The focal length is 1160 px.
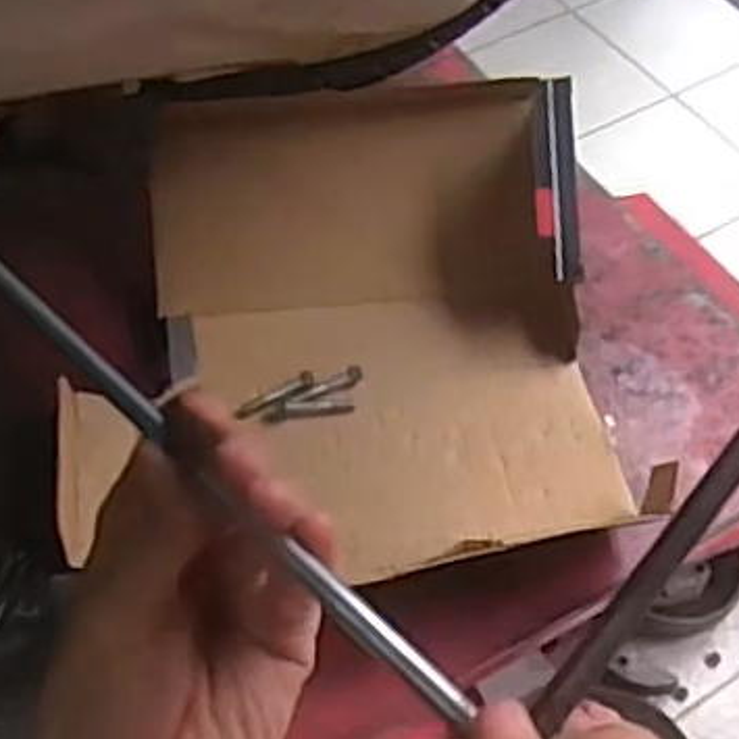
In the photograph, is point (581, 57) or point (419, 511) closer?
point (419, 511)

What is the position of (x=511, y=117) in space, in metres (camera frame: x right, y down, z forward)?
(0.073, -0.131, 0.608)

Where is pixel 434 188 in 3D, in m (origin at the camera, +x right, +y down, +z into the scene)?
(0.033, -0.094, 0.606)

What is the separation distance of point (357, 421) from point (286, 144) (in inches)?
5.74

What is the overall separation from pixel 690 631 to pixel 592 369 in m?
0.48

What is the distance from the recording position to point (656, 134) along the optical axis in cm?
136.9

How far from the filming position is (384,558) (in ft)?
1.70

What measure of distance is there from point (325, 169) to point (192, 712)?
0.34 metres

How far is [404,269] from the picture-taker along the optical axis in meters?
0.60

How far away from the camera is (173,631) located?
12.50 inches

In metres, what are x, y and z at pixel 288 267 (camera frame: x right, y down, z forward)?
(-0.042, -0.052, 0.592)

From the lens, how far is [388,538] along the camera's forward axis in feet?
1.73

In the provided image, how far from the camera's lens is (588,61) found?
1416mm

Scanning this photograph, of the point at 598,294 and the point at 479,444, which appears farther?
the point at 598,294

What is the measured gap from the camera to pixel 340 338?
1.945 feet

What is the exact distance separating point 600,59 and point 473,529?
102.1 cm

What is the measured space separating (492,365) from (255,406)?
12.4cm

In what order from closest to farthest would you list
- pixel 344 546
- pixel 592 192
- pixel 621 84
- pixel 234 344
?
pixel 344 546
pixel 234 344
pixel 592 192
pixel 621 84

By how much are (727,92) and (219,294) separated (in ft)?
3.31

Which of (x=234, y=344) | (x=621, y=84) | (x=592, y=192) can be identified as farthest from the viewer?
(x=621, y=84)

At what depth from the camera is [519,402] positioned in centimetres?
58.4

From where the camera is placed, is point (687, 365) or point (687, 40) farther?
point (687, 40)

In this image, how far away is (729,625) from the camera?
3.361 ft
